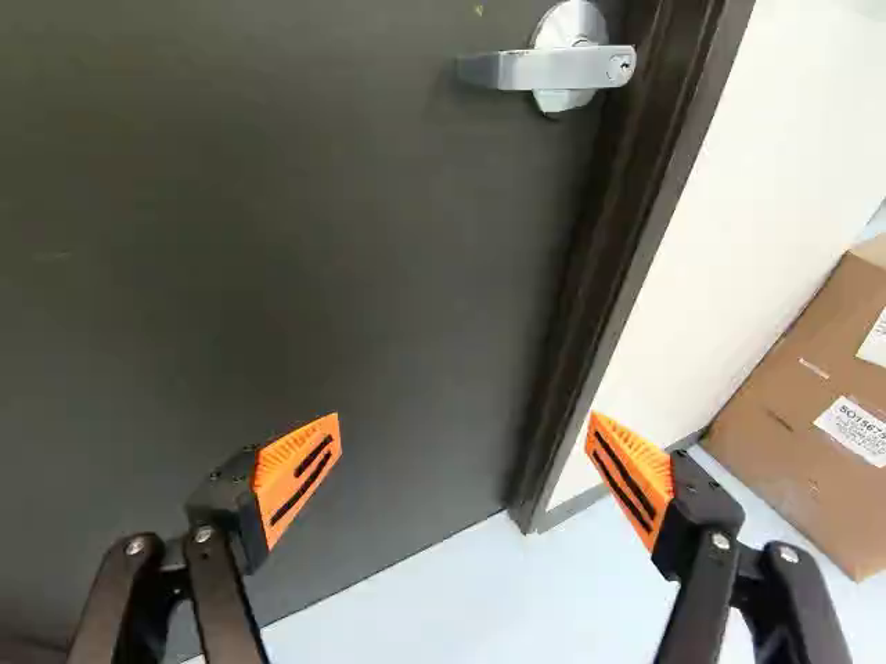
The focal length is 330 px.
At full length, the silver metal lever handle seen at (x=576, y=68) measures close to 14.2 cm.
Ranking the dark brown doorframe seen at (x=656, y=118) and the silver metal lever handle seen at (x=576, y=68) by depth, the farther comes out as the dark brown doorframe.
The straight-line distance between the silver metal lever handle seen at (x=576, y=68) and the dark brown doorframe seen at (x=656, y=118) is 12.0 cm.
